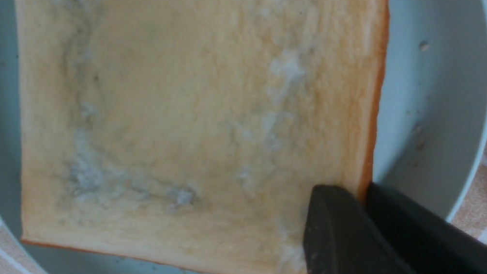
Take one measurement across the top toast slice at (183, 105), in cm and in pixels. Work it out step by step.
Real size ~ 10.9 cm
Endpoints: (21, 105), (375, 105)
Apparent size = 375 - 21 = 354 px
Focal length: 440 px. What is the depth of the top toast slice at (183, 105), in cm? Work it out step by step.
Distance from the camera = focal length * real size / apparent size = 440 * 10.9 / 354 = 13.5 cm
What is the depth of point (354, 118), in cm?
11.3
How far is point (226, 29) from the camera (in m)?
0.121
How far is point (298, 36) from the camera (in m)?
0.116
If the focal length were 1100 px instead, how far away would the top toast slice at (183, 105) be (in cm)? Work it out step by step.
Distance from the camera = focal length * real size / apparent size = 1100 * 10.9 / 354 = 33.9 cm
